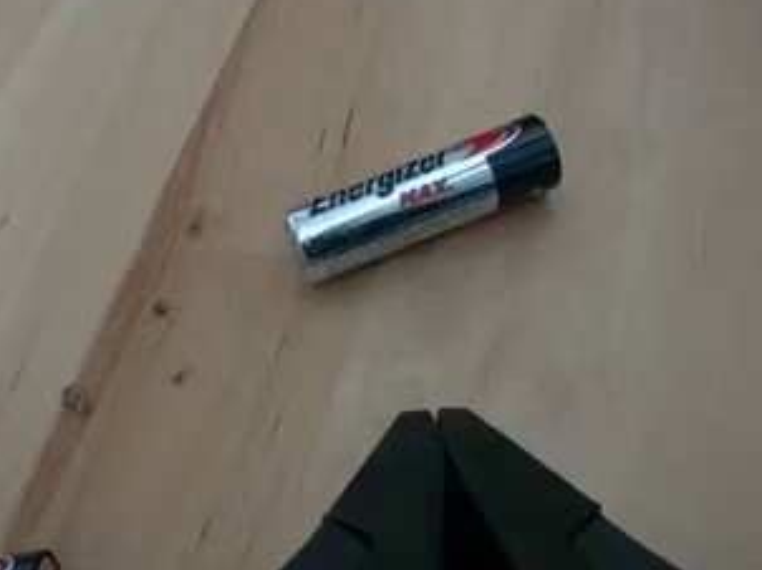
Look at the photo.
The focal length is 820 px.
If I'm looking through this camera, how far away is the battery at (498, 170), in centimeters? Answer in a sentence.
From the viewpoint of this photo, the battery at (498, 170) is 14.4 centimeters away.

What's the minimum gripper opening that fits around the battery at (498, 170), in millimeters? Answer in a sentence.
The width of the battery at (498, 170) is 13 millimeters.

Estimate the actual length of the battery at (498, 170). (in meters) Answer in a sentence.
At full length, the battery at (498, 170) measures close to 0.049 meters.

